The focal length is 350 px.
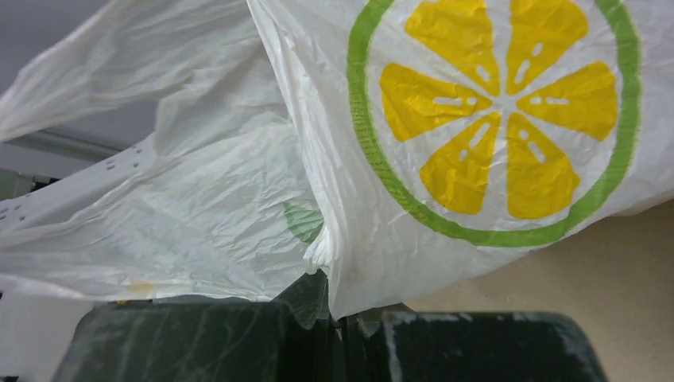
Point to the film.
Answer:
[238,199]

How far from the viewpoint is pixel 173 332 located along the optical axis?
3.2 cm

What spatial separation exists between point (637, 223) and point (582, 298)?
2.08 inches

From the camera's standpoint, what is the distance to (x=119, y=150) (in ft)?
2.156

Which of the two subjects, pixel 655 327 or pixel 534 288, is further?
pixel 534 288

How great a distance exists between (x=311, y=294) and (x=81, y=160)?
72.8 cm

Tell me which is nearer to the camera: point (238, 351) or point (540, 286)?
point (238, 351)

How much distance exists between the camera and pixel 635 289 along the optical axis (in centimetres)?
19.0

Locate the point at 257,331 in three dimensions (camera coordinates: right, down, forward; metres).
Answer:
(-0.008, 0.013, 0.032)

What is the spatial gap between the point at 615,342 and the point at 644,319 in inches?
0.77

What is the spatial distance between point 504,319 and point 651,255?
219mm

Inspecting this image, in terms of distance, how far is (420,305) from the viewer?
29.2cm

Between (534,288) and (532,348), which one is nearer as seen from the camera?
(532,348)

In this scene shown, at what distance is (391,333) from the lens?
3.2cm

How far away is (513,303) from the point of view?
23.6 cm

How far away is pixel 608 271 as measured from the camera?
0.657 ft

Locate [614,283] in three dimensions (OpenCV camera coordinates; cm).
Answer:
(15.7, 5.1, 19.7)

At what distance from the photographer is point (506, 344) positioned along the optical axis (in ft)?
0.102
